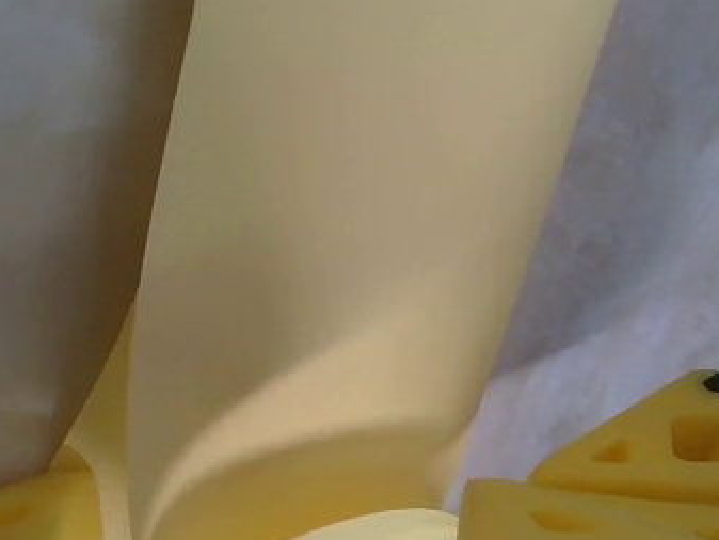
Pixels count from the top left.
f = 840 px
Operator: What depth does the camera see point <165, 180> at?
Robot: 8.6 cm
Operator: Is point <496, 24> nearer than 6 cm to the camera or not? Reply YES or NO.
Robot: NO
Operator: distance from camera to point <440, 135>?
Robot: 12.2 cm
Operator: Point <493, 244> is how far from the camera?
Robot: 14.7 cm
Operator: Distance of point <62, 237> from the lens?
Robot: 7.9 cm
